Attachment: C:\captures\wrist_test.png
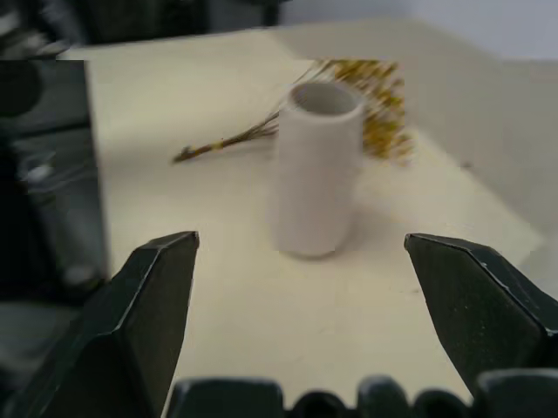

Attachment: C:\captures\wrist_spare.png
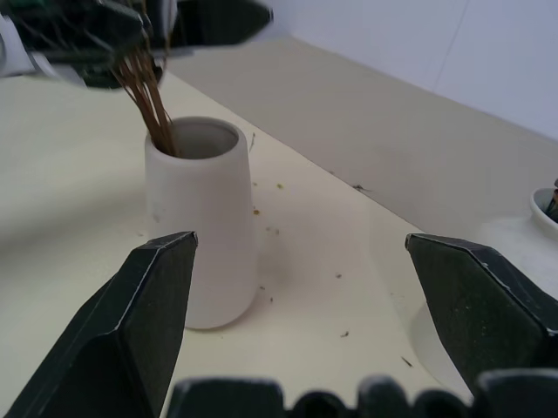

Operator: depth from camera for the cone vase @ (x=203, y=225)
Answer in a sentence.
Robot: The cone vase @ (x=203, y=225) appears at a camera distance of 20.0 cm.
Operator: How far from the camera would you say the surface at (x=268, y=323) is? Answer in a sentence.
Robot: Measured from the camera, the surface at (x=268, y=323) is 26.7 cm away.
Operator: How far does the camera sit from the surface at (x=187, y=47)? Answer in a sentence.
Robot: The camera is separated from the surface at (x=187, y=47) by 20.3 cm.
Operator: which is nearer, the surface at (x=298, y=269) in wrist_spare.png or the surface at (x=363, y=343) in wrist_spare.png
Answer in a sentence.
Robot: Weighing the surface at (x=298, y=269) in wrist_spare.png against the surface at (x=363, y=343) in wrist_spare.png for camera distance, the nearer is the surface at (x=363, y=343) in wrist_spare.png.
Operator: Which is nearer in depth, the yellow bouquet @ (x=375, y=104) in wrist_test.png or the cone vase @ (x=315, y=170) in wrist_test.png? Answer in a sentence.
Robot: Looking at the yellow bouquet @ (x=375, y=104) in wrist_test.png and the cone vase @ (x=315, y=170) in wrist_test.png, the camera sits closer to the cone vase.
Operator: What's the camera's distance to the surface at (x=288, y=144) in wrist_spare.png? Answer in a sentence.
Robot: The range from the camera to the surface at (x=288, y=144) in wrist_spare.png is 49.0 cm.
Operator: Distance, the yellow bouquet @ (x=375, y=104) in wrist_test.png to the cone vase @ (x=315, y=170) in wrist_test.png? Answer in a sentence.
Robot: The straight-line distance between the yellow bouquet @ (x=375, y=104) in wrist_test.png and the cone vase @ (x=315, y=170) in wrist_test.png is 21.8 cm.
